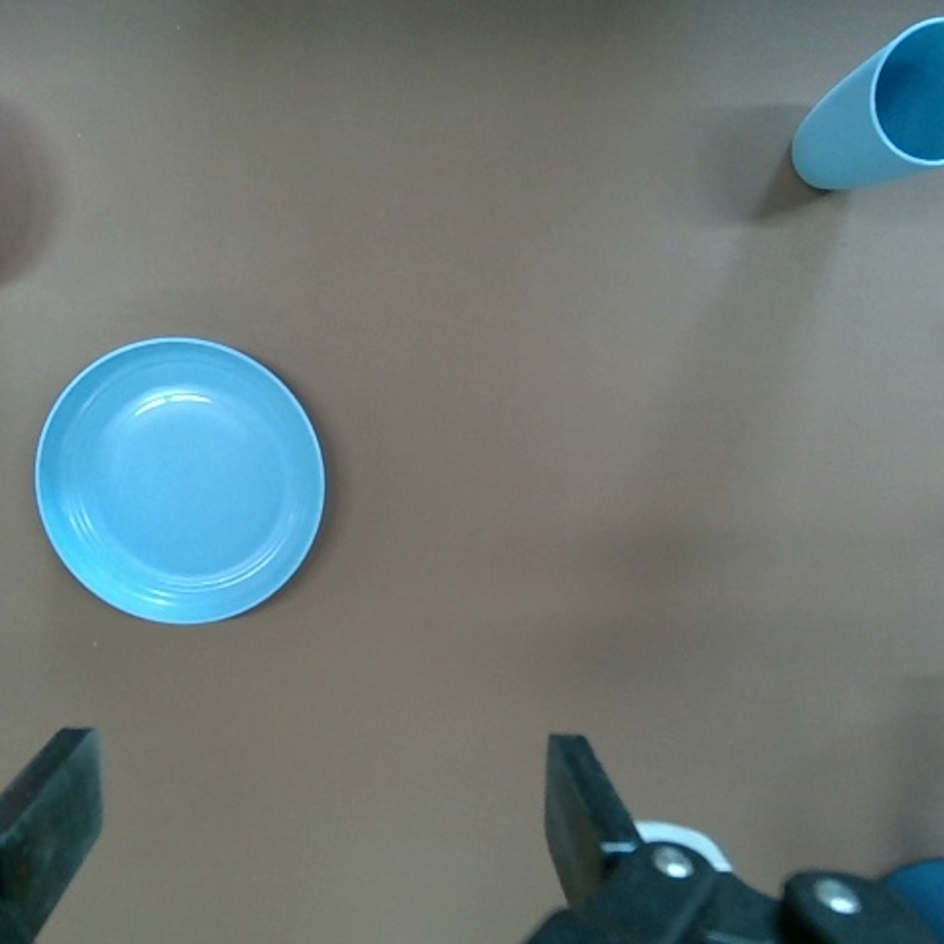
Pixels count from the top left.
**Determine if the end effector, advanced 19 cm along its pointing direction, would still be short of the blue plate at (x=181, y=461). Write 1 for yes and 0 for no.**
1

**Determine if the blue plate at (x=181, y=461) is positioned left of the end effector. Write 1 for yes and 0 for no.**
1

